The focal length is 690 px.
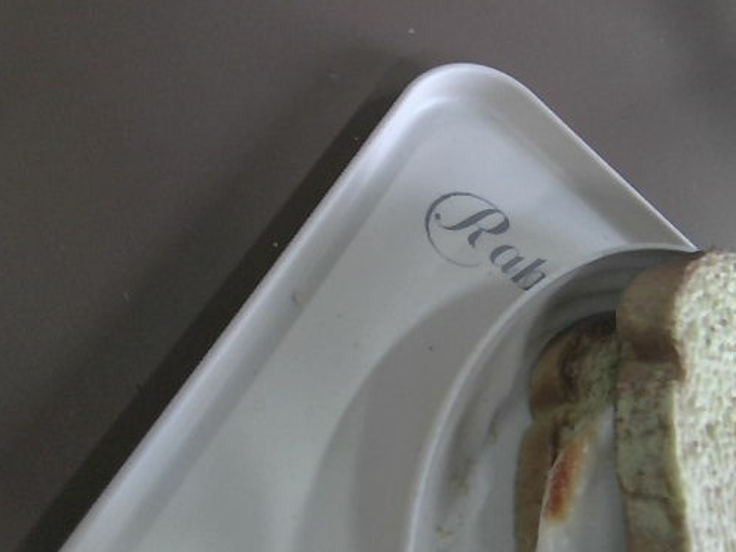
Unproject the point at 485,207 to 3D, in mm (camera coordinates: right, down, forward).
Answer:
(39, -23, 225)

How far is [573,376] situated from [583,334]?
0.043ft

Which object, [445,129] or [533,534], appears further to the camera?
[445,129]

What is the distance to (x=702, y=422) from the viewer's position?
16.8 centimetres

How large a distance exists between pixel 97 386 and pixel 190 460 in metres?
0.03

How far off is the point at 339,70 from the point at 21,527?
0.15m

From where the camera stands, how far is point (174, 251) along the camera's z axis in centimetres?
18.3

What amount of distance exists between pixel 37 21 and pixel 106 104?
2.7cm

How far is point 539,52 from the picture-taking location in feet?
0.82

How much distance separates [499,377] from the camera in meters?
0.21

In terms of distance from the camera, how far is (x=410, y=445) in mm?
198

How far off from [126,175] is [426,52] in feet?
0.35

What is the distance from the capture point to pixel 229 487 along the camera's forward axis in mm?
175

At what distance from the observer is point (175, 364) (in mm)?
177

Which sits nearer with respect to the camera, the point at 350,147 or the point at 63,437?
the point at 63,437

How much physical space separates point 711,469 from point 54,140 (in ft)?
0.60

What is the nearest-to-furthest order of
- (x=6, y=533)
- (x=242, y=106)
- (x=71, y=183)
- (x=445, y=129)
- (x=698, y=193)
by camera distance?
(x=6, y=533)
(x=71, y=183)
(x=242, y=106)
(x=445, y=129)
(x=698, y=193)

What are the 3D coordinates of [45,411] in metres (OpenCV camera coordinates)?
(-0.075, 0.032, 0.163)

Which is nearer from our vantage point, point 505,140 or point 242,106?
point 242,106

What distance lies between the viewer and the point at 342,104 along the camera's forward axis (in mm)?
212

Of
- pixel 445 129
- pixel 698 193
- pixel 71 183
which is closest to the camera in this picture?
pixel 71 183

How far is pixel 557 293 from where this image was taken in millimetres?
208

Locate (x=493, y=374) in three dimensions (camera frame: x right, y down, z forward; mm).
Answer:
(38, 30, 208)
